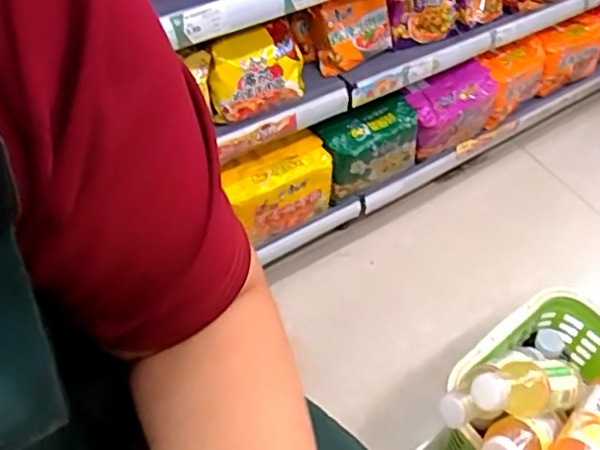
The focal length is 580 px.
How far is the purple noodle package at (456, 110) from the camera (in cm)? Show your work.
Endpoints: (478, 61), (417, 160)
Physical span ≈ 23.6 cm
Span in pixels = √((478 − 417)² + (160 − 61)²) = 116 px
Depth = focal length × physical span / span in pixels = 580 × 23.6 / 116 = 118.0 cm
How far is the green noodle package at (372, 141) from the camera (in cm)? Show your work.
Endpoints: (324, 147), (415, 111)
Physical span ≈ 18.5 cm
Span in pixels = √((415 − 324)² + (147 − 111)²) = 98 px
Depth = focal length × physical span / span in pixels = 580 × 18.5 / 98 = 109.5 cm
